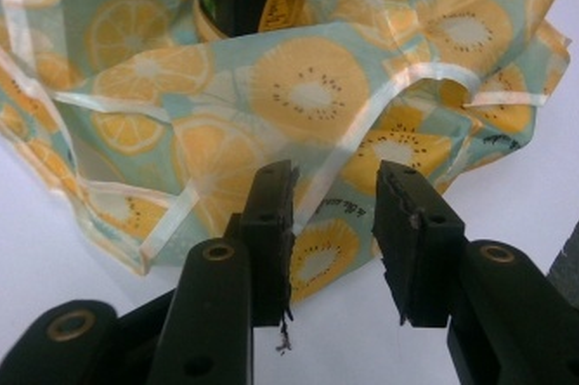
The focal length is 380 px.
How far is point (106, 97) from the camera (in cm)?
14.9
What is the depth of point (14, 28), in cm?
15.2
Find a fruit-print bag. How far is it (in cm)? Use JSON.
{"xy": [146, 113], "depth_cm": 15.0}
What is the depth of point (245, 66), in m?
0.149
